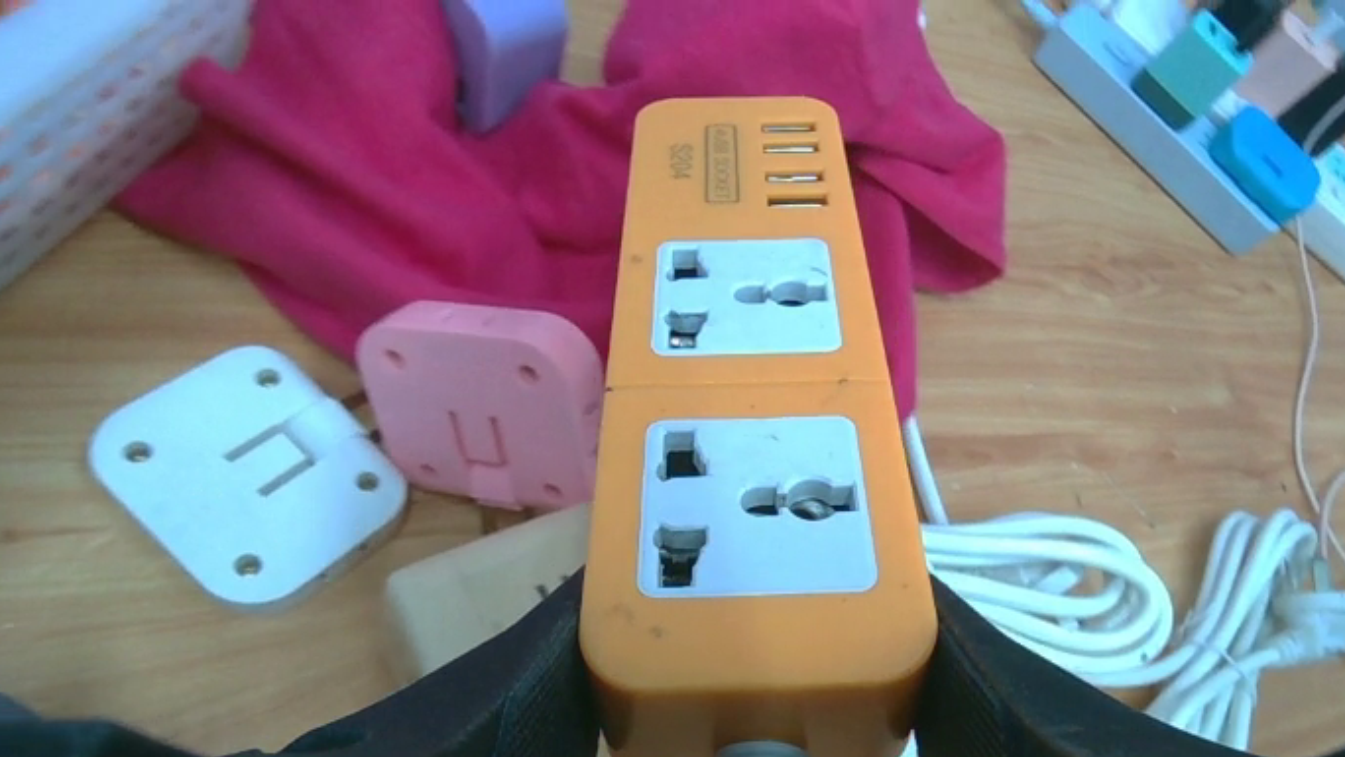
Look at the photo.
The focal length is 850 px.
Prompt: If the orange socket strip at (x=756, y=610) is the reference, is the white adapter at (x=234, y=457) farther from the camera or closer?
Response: Farther

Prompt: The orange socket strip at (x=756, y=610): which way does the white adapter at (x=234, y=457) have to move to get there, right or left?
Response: Right

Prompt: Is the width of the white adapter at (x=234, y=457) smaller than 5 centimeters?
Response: No

